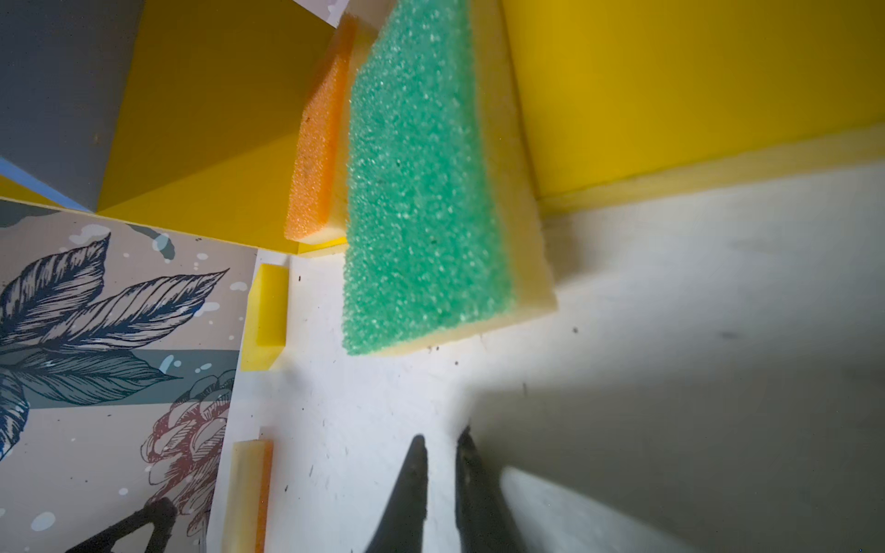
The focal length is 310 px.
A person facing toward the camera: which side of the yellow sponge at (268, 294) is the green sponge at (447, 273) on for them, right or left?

left

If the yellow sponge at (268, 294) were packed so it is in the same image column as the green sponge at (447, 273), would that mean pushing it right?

yes

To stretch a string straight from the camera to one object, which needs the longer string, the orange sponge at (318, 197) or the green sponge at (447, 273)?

the orange sponge

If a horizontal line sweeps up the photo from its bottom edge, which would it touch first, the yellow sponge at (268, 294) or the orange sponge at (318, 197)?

the yellow sponge

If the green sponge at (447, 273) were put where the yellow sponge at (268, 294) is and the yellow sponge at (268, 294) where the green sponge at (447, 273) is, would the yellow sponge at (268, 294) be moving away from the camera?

no

